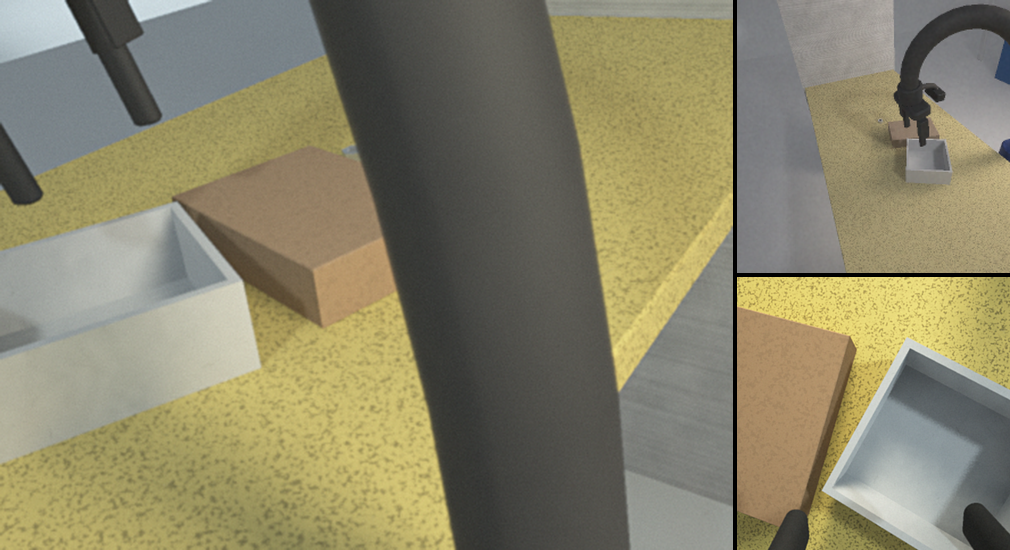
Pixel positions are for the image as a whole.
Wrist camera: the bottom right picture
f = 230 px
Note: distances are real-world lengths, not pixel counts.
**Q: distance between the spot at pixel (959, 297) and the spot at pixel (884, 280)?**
I get 6.8 centimeters.

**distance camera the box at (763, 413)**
Its depth is about 18.2 centimeters.

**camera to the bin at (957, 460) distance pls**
Approximately 20.2 centimeters.

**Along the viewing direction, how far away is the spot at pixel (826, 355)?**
Estimated at 17.9 centimeters.

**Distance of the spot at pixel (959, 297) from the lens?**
20.8 centimeters, roughly.

